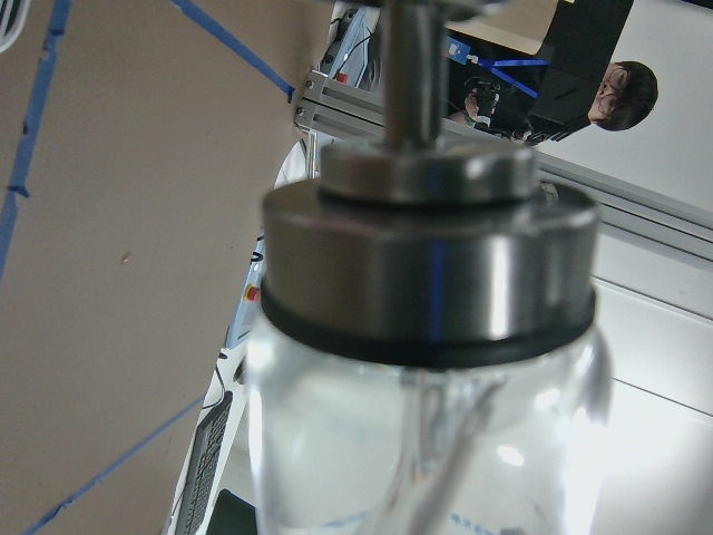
Prompt: How far is the point at (x=162, y=505) from me, looking through this camera? I need it in meters. No need to be exact. Number only.
Response: 0.68

Prompt: Is it the case that the point at (x=269, y=187) is closer to the camera than the point at (x=74, y=253)? Answer yes or no.
Response: No.

Prompt: What's the camera depth reading for the point at (x=215, y=440)? I need it in meters. No need to be exact. Number only.
Response: 1.18

Prompt: What's the depth to the point at (x=188, y=291)? I need it in meters. No need to be exact. Number only.
Response: 0.51

